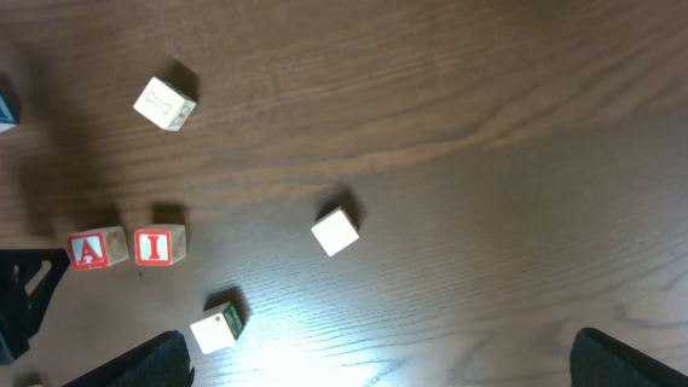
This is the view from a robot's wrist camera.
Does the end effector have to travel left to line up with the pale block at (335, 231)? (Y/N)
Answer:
Y.
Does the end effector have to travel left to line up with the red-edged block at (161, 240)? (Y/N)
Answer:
Y.
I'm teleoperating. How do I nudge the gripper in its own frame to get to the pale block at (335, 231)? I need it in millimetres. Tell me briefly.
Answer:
It's 34 millimeters left, 79 millimeters down and 226 millimeters forward.
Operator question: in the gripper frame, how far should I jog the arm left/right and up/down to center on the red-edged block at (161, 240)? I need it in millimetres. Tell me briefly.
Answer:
It's 178 millimeters left and 82 millimeters down.
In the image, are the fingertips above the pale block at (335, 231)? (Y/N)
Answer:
N.
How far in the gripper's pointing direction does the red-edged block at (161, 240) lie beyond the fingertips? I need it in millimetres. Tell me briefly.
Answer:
215 millimeters or so.
